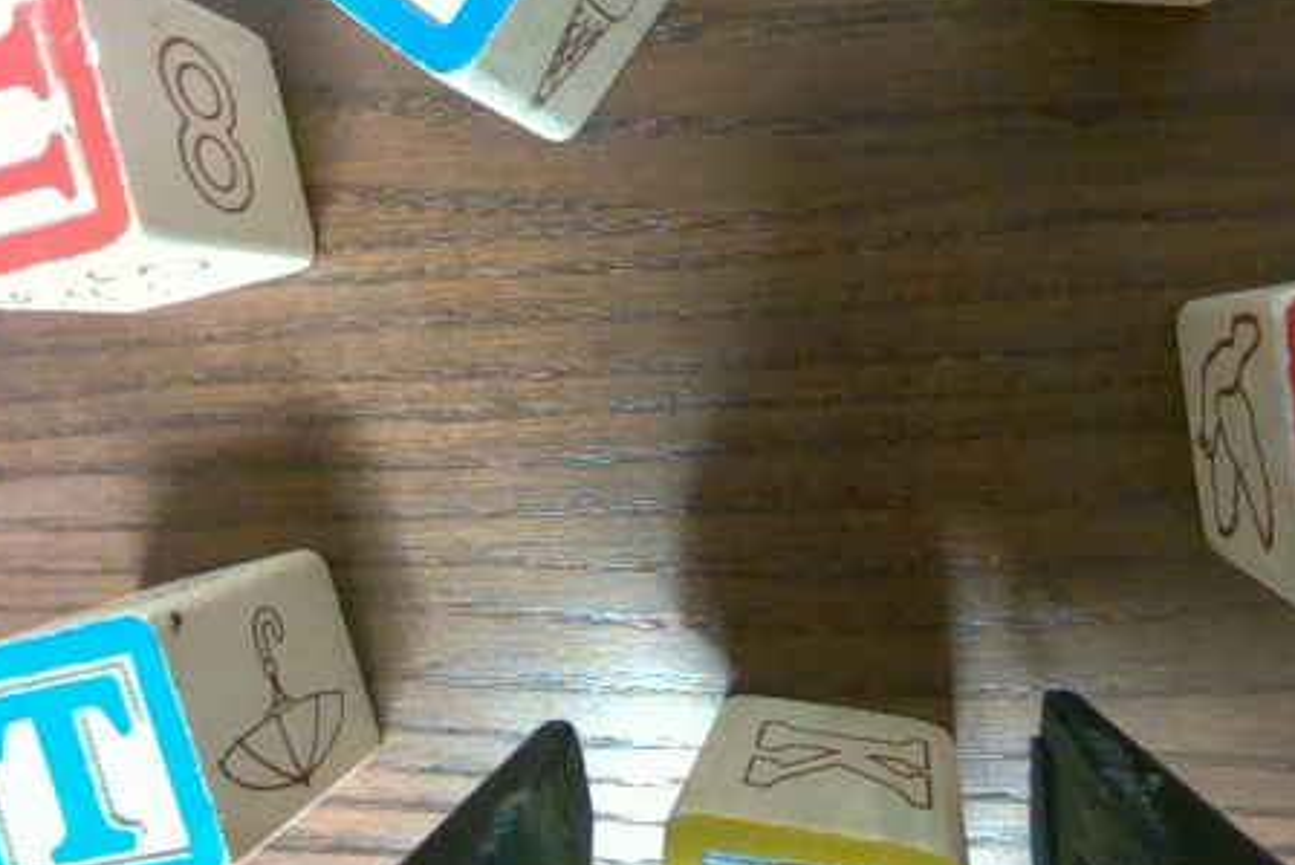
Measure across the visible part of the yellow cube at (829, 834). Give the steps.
Actual span: about 3.0 cm
Endpoints: (666, 834), (964, 834)
Span in the image = 964 - 666 = 298 px
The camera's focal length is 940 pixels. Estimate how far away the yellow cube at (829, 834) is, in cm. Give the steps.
Distance from the camera = focal length * actual span / span in the image = 940 * 3.0 / 298 = 9.5 cm
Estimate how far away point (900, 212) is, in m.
0.11
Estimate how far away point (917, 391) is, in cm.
11.4
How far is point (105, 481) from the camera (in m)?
0.13
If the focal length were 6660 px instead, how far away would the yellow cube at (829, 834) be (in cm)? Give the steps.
Distance from the camera = focal length * actual span / span in the image = 6660 * 3.0 / 298 = 67.0 cm
